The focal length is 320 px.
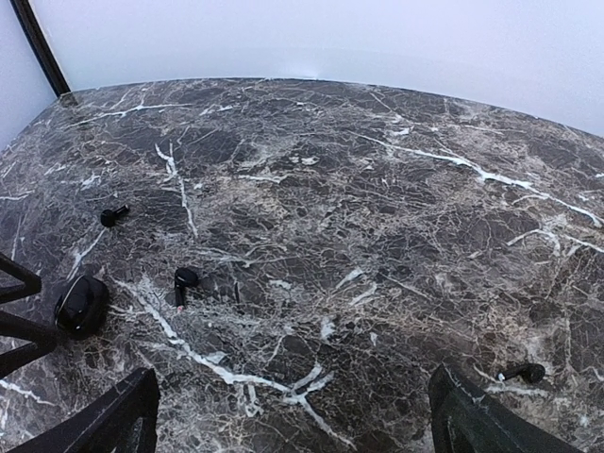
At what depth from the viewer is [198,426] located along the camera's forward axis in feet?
0.551

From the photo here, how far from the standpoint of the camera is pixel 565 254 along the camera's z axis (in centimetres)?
20.4

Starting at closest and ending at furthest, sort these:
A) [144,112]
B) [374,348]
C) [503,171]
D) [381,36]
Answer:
[374,348]
[503,171]
[381,36]
[144,112]

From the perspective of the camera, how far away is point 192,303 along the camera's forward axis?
22.3 cm

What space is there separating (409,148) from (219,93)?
0.269 m

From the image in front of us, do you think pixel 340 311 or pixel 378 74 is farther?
pixel 378 74

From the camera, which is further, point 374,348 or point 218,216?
point 218,216

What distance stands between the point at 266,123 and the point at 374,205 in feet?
0.548

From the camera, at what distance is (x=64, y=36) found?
491mm

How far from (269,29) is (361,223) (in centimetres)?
32.2

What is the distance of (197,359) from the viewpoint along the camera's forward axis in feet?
0.645

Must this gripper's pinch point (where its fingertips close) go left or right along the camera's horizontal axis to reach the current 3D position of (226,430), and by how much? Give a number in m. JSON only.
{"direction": "left", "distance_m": 0.040}

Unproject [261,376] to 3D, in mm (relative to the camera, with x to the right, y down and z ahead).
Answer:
(-19, 92, 186)

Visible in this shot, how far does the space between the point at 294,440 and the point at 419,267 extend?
0.471ft

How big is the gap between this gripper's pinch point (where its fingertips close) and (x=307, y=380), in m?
0.097

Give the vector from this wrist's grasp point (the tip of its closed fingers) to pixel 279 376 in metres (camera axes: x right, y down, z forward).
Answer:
(-0.008, 0.040, 0.091)

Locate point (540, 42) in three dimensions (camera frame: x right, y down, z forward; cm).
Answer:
(30.4, -22.7, 27.2)

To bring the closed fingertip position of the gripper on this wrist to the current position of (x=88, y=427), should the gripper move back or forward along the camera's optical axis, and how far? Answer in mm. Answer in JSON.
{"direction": "back", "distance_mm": 37}

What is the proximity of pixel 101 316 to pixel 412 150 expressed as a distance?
12.42 inches

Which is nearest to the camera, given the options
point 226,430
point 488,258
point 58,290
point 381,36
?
point 226,430

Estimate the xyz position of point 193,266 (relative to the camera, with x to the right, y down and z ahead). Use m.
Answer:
(-0.077, 0.031, 0.244)

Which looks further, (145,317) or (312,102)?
(312,102)

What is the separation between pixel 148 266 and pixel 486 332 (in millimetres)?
260

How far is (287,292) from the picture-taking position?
22.1cm

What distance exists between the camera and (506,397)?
15.2 centimetres

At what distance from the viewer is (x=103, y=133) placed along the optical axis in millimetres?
405

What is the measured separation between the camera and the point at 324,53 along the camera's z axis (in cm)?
40.1
